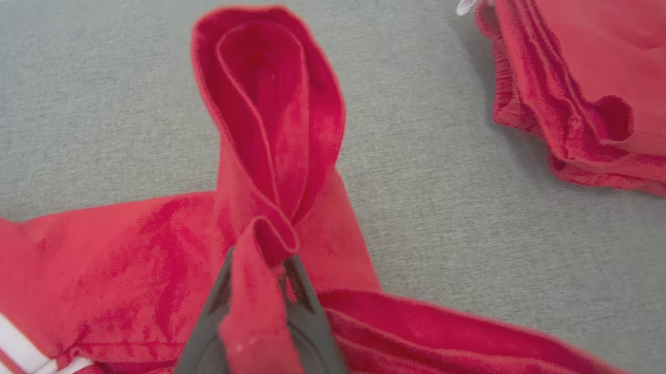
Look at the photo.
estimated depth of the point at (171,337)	0.167 m
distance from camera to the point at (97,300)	0.170 m
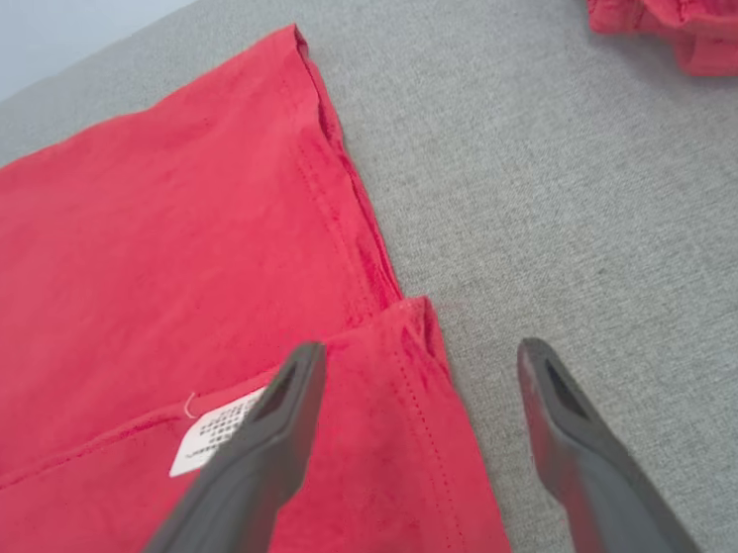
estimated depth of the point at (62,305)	0.239 m
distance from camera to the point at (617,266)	0.155 m
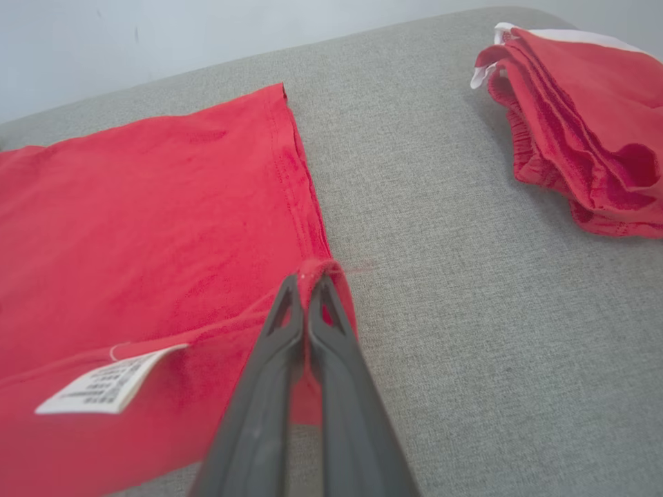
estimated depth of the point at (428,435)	0.146 m
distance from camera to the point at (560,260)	0.184 m
